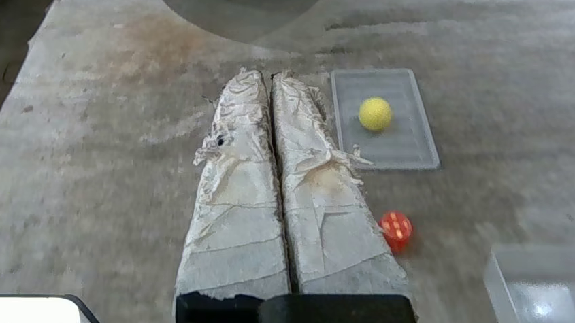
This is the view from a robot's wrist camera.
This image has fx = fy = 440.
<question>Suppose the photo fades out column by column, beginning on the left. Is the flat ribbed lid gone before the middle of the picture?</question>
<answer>no</answer>
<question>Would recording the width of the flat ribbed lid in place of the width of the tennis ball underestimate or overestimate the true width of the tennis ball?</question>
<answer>overestimate</answer>
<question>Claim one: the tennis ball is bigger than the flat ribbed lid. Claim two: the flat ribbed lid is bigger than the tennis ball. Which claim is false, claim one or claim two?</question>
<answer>claim one</answer>
